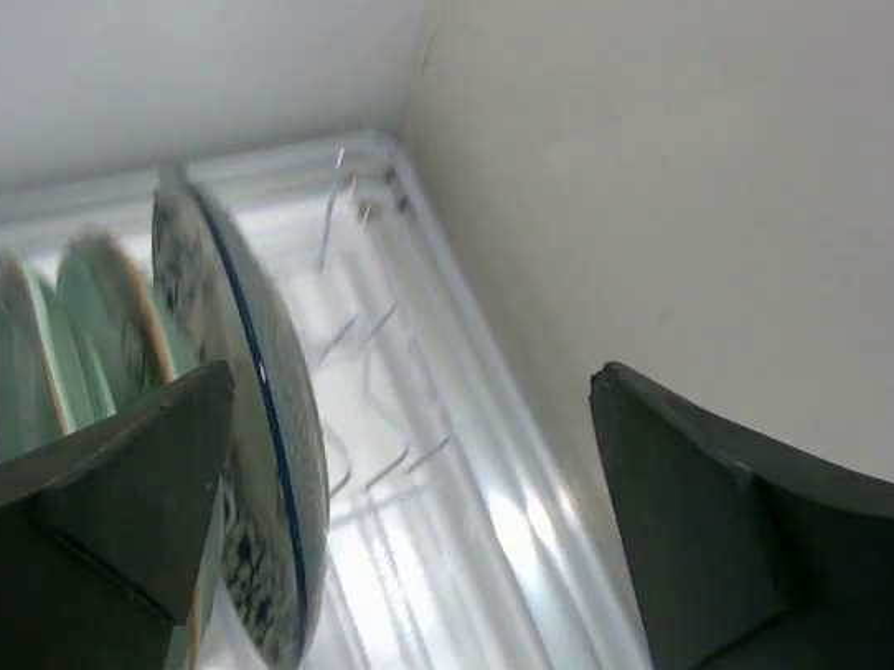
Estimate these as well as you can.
**Question:** I need to center on the blue-white plate near (276, 439). Shift left or right?
**Answer:** left

**Question:** How much further along its pointing direction must the tool tip go to reach the level of the blue-white plate near (276, 439)? In cm, please. Leave out the unit.
**Answer:** 1.1

